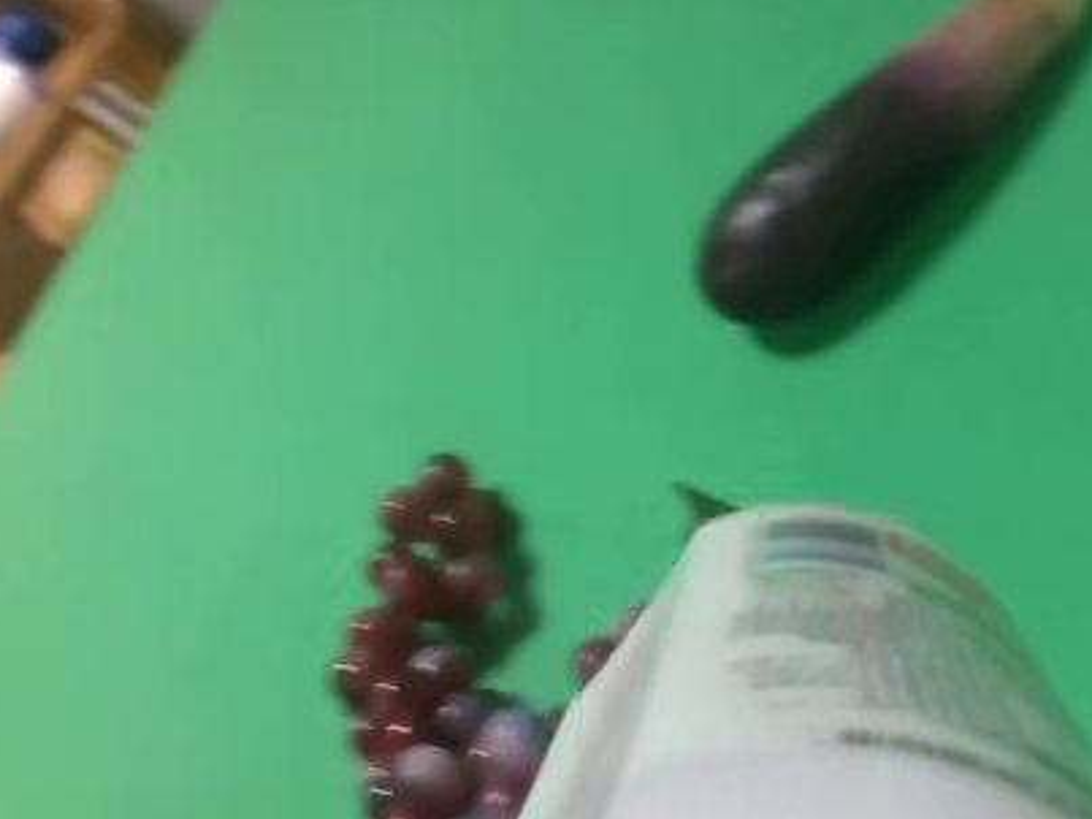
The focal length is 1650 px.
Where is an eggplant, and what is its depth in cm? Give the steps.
Pixel: (816, 210)
Edges: (869, 74), (957, 173)
Apparent size = sqrt((957 - 869)^2 + (173 - 74)^2) = 132 px
Real size ≈ 4.1 cm
Depth = focal length * real size / apparent size = 1650 * 4.1 / 132 = 51.2 cm
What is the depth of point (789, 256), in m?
0.51
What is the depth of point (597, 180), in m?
0.64
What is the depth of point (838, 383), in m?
0.53
